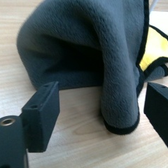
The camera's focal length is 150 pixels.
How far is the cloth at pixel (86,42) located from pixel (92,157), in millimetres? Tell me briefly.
Taking depth into account, the cloth at pixel (86,42) and pixel (92,157) are 107 mm apart.
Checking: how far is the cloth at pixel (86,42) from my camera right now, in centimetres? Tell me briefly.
From the viewpoint of this photo, the cloth at pixel (86,42) is 12.1 cm away.
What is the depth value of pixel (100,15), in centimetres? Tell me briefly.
The depth of pixel (100,15) is 10.3 cm.
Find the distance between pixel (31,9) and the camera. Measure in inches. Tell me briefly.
The z-distance from the camera to pixel (31,9) is 11.6 in.
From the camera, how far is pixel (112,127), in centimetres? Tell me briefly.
The range from the camera to pixel (112,127) is 14.2 cm.
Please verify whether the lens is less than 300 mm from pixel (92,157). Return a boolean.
true
